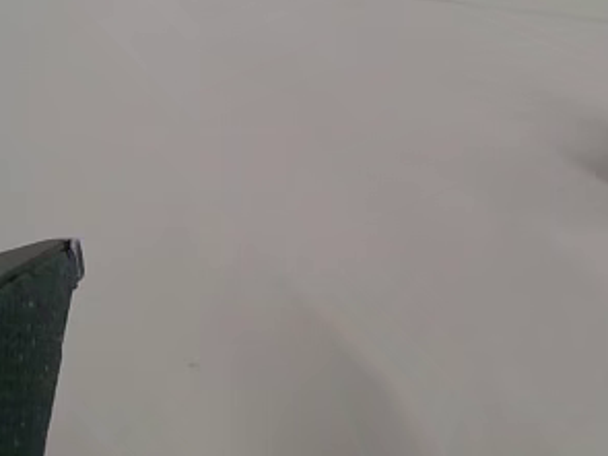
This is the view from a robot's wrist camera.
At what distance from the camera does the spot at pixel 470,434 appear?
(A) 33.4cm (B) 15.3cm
(B)
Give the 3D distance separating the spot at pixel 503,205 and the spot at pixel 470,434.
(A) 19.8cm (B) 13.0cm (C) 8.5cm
(C)
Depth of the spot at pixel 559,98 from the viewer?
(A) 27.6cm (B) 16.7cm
(A)
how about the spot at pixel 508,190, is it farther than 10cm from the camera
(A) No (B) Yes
(B)
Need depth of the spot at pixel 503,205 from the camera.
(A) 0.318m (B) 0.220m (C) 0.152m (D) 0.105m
(B)
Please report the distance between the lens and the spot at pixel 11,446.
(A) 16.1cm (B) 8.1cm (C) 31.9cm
(B)
